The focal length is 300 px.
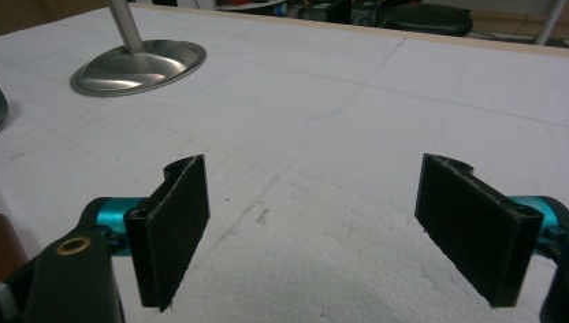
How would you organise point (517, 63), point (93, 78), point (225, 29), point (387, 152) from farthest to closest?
point (225, 29)
point (93, 78)
point (517, 63)
point (387, 152)

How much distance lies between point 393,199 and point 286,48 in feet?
0.80

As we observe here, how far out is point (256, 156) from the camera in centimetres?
19.8

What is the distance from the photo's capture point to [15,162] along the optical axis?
0.21m

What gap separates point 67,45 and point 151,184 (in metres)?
0.37

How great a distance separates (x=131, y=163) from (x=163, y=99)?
91 mm

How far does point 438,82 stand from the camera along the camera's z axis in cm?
25.7

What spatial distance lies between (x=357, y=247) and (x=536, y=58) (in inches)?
11.03

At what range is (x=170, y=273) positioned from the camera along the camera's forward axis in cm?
7.1

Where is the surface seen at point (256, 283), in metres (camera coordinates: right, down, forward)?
(-0.012, 0.054, 0.131)

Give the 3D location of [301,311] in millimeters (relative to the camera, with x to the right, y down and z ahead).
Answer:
(7, 61, 121)

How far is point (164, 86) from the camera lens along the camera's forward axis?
0.29m

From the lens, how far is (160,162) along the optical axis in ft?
0.66

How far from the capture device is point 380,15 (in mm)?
1121

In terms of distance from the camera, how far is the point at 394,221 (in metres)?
0.15

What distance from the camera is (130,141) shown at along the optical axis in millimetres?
222

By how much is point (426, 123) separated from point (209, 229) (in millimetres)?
163

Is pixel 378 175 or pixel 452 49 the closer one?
pixel 378 175

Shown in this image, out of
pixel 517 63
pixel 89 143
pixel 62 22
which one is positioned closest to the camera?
pixel 89 143

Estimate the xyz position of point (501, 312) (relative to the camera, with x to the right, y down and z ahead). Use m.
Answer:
(0.084, 0.059, 0.115)

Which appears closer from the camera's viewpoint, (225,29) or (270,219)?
(270,219)

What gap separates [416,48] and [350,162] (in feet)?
0.66

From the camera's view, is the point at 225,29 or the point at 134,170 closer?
the point at 134,170
